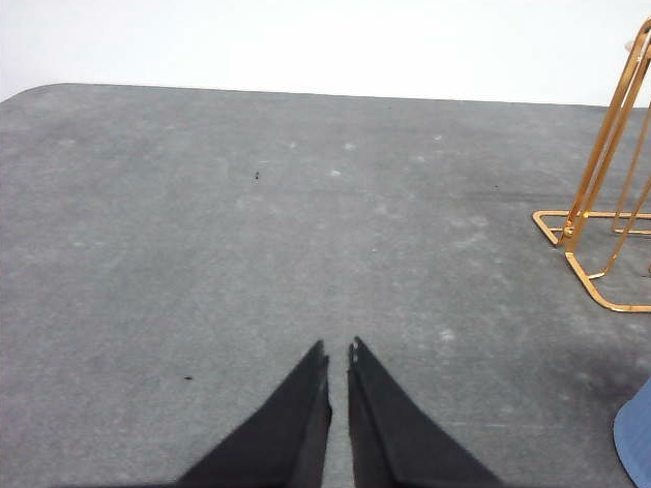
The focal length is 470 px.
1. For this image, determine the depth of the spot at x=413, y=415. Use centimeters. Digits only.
9
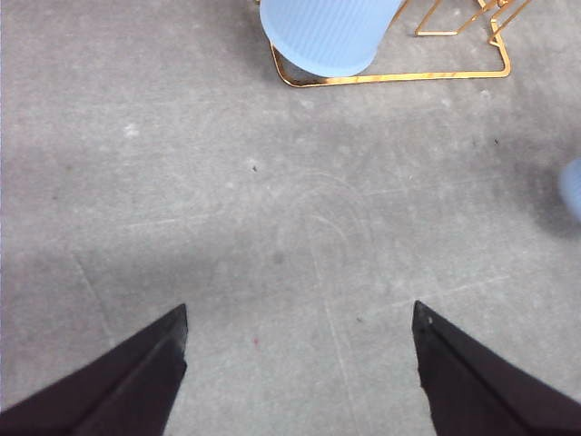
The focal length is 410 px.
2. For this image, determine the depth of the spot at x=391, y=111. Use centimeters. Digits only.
34
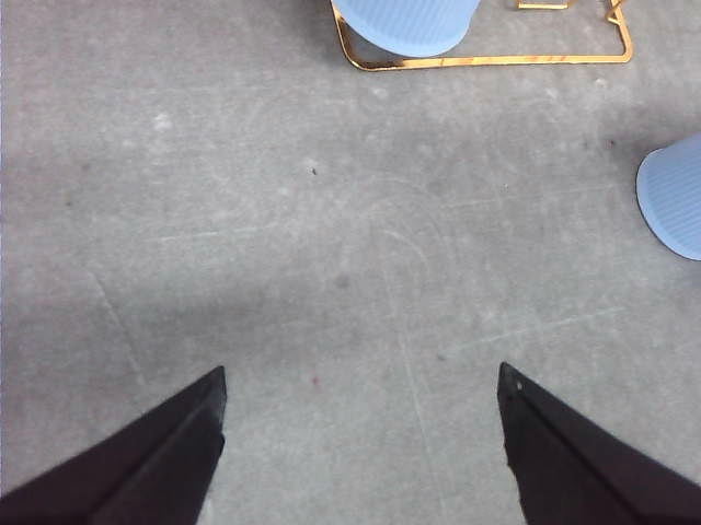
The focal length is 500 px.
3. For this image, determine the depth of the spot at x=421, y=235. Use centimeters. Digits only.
29
